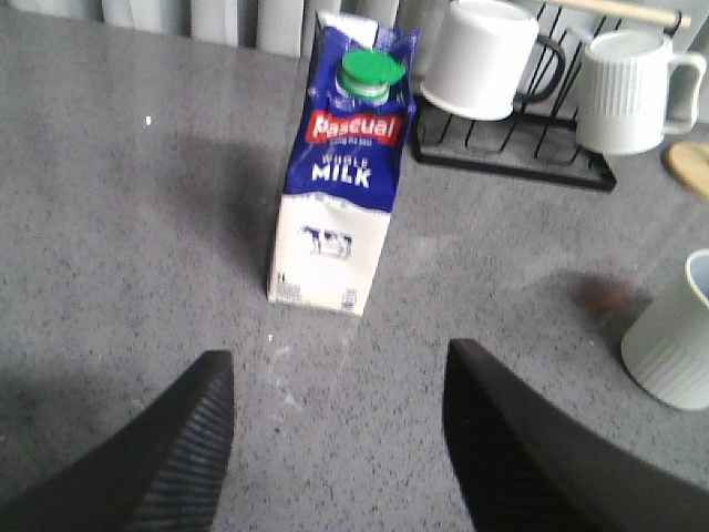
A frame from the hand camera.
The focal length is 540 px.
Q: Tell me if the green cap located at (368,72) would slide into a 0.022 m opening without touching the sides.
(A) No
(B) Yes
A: (A) No
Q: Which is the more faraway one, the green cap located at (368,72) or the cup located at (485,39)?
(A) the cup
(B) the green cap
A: (A) the cup
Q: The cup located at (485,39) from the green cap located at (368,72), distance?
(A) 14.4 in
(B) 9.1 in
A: (B) 9.1 in
